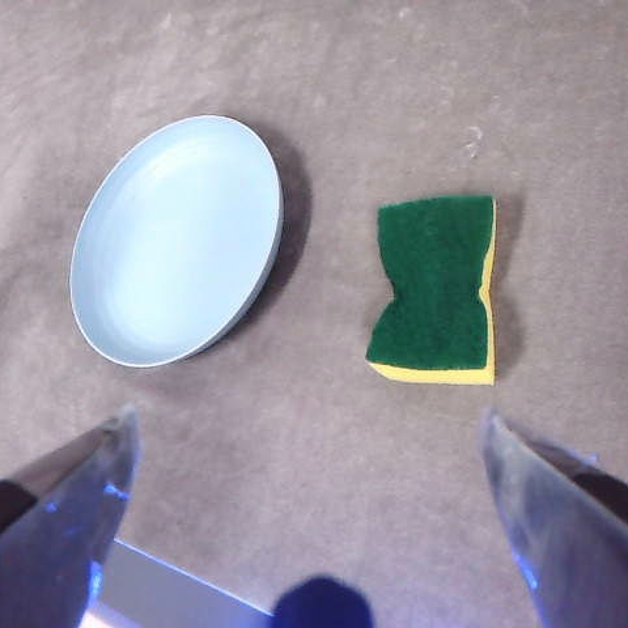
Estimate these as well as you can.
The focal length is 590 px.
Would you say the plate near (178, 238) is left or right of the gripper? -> I'd say left.
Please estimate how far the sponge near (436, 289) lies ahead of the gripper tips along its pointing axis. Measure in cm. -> Approximately 18.7 centimetres.
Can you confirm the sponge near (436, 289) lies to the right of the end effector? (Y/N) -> Y
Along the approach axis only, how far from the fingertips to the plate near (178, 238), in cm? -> Looks like 34.2 centimetres.
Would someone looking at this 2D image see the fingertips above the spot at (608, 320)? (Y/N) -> N.
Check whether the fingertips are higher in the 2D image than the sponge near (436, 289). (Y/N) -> N.
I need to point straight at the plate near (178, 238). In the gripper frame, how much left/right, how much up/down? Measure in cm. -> In gripper coordinates, pointing the fingers straight at the plate near (178, 238) calls for a shift of 10.5 centimetres to the left and 4.2 centimetres down.
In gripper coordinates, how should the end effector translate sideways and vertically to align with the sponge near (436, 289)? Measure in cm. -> You'd move 6.8 centimetres to the right and 3.2 centimetres down.
